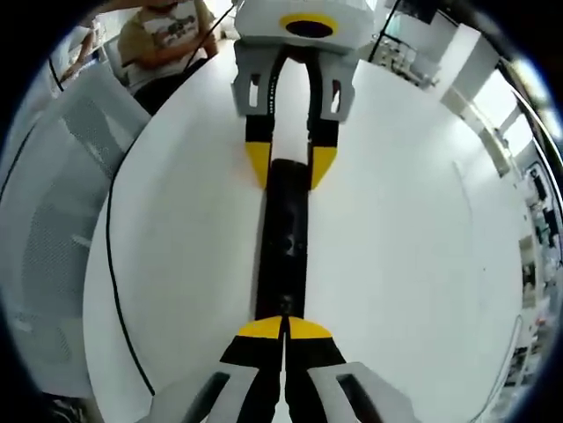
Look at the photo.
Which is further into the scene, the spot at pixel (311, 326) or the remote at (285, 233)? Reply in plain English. As for the spot at pixel (311, 326) and the remote at (285, 233), the farther away is the remote at (285, 233).
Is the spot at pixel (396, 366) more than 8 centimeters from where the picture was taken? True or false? true
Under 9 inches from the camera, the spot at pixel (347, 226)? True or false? true
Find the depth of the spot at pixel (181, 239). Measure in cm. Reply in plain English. Measured from the camera, the spot at pixel (181, 239) is 15.1 centimeters away.
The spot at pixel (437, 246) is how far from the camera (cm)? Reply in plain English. Measured from the camera, the spot at pixel (437, 246) is 17.8 centimeters away.
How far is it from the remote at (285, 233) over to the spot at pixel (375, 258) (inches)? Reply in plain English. Measured in 3D, the distance from the remote at (285, 233) to the spot at pixel (375, 258) is 3.7 inches.
